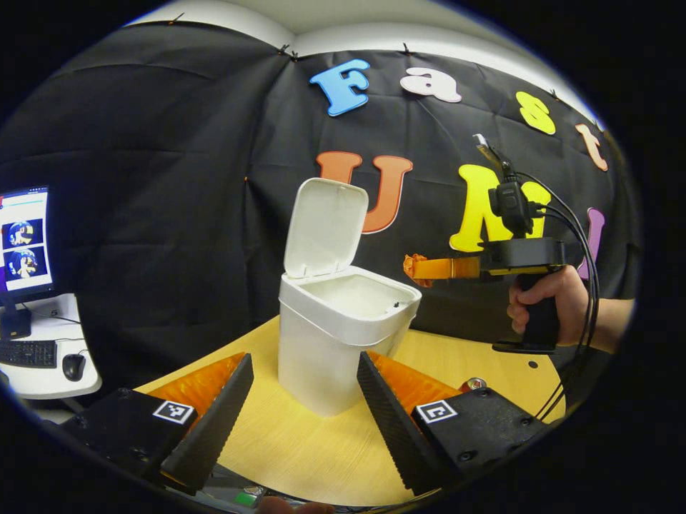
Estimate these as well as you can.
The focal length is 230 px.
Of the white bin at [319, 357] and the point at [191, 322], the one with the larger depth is the point at [191, 322].
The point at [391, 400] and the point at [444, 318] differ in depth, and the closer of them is the point at [391, 400].
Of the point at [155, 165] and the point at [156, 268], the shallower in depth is the point at [155, 165].
